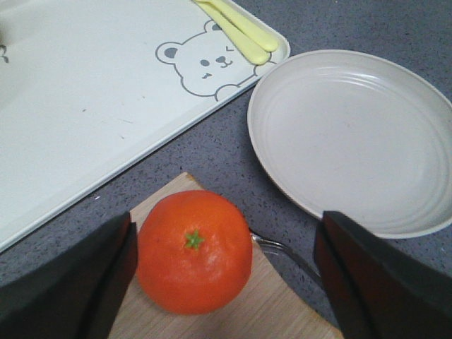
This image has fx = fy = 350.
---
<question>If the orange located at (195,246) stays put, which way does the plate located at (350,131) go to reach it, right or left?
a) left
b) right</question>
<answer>a) left</answer>
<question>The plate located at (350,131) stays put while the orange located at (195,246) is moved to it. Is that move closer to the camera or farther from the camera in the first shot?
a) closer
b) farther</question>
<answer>b) farther</answer>
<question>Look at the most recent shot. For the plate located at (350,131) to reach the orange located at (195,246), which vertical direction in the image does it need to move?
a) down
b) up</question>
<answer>a) down</answer>
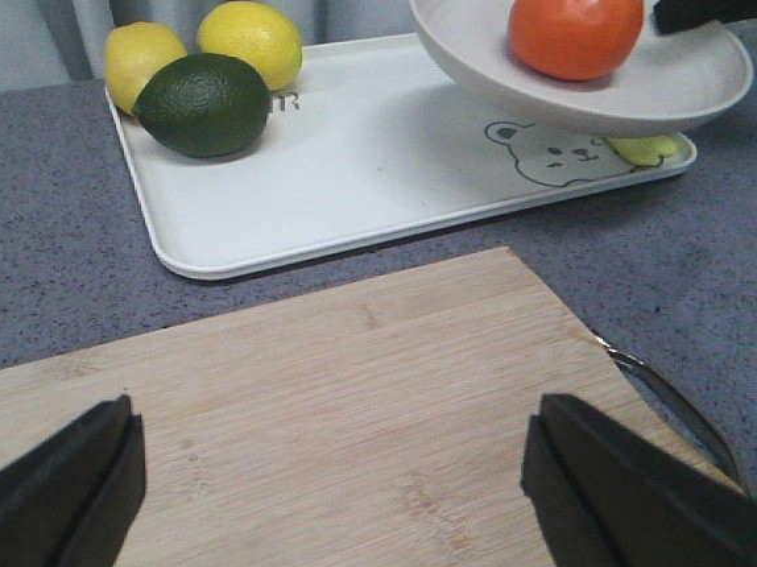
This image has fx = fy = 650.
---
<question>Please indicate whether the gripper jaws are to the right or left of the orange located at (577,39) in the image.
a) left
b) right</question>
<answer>a) left</answer>
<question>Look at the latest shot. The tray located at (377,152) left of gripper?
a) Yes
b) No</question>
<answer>b) No</answer>
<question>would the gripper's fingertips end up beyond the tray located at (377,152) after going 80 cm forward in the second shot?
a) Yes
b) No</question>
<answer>a) Yes</answer>
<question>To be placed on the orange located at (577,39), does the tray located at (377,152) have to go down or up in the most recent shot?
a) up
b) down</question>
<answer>a) up</answer>
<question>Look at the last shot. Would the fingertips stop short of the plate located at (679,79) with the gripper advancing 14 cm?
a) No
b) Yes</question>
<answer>b) Yes</answer>
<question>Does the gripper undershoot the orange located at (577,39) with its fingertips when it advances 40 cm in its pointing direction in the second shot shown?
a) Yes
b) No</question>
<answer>b) No</answer>
